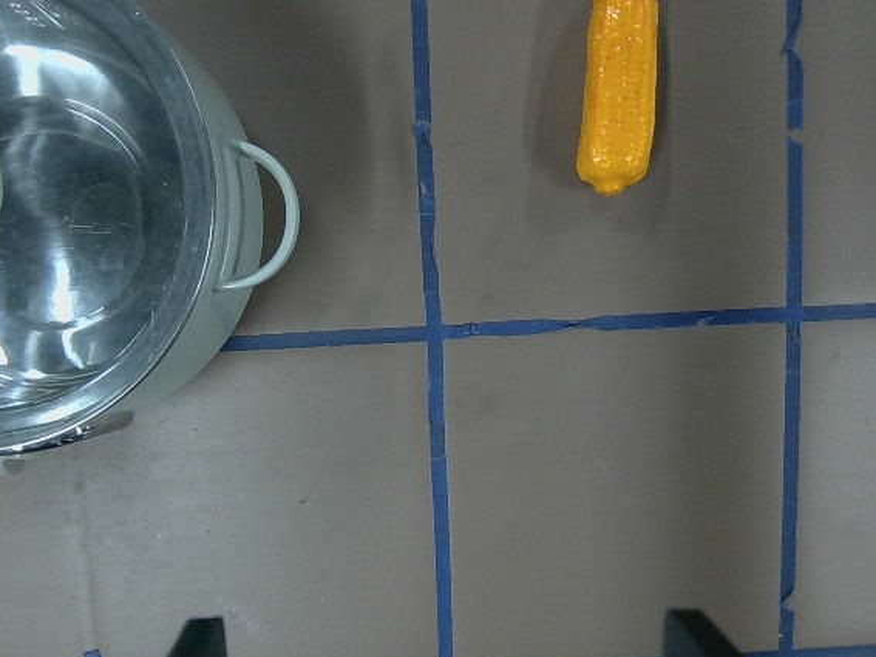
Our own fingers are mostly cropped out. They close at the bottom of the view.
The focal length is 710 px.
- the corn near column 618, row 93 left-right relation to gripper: Right.
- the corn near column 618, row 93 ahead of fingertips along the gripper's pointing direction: 11 inches.
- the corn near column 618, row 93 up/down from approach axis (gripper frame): Up 8 inches.
